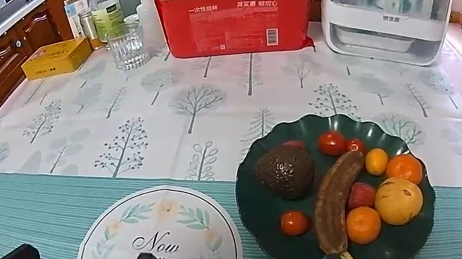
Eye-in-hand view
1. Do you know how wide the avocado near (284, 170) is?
6.5 cm
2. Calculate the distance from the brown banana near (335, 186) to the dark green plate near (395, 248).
9.5 cm
